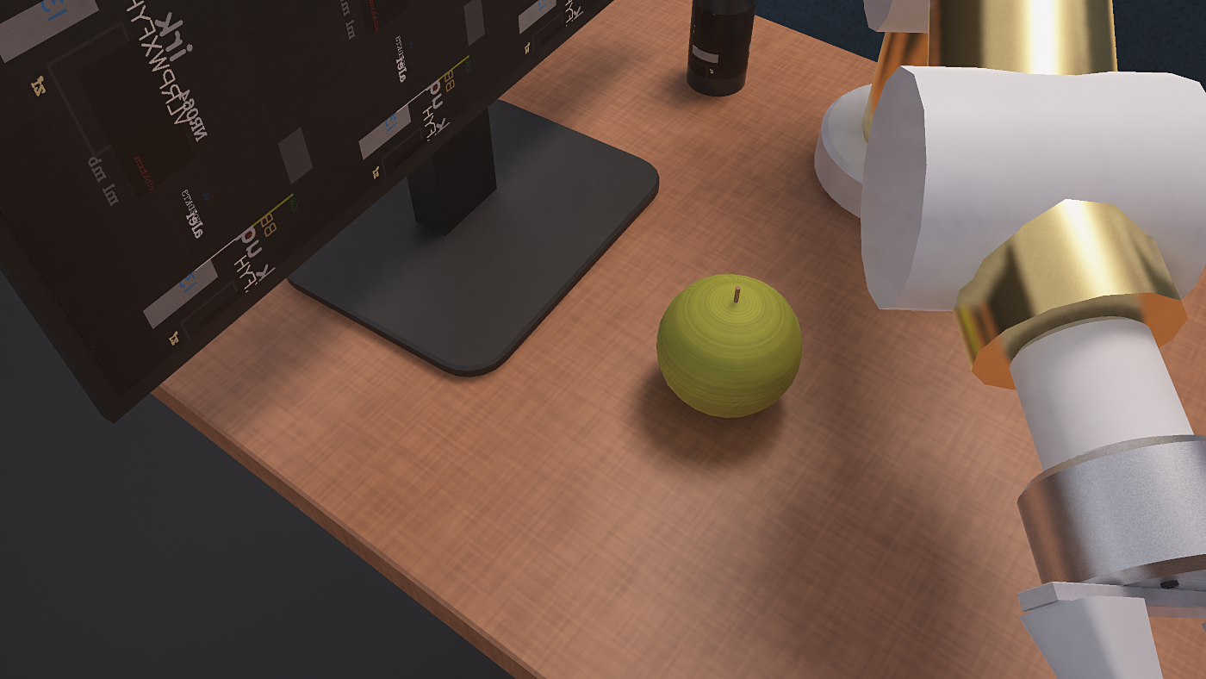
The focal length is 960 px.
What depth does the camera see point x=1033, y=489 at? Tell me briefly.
The z-distance from the camera to point x=1033, y=489 is 32.6 centimeters.
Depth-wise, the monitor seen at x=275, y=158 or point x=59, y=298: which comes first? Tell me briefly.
Depth-wise, of the monitor seen at x=275, y=158 and point x=59, y=298, the nearer is point x=59, y=298.
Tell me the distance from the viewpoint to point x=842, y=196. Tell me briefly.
In camera coordinates, point x=842, y=196 has a depth of 64.4 centimeters.
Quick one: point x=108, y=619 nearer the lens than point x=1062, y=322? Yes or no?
no
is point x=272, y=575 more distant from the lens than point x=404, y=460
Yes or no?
yes
